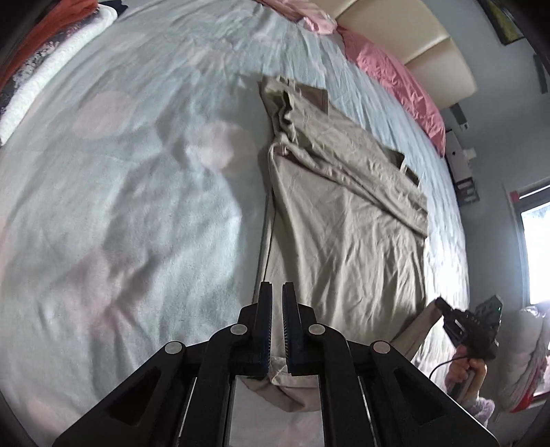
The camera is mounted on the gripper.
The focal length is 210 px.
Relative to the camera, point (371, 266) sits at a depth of 10.5 inches.
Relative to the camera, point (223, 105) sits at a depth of 8.4 inches.
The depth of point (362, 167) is 11.9 inches.
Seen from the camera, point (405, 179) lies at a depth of 15.2 inches.
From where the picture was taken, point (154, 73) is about 6.8 inches away.
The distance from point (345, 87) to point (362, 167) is 10.6 inches.
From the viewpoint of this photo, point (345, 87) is 15.8 inches away.
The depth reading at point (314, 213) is 9.3 inches.
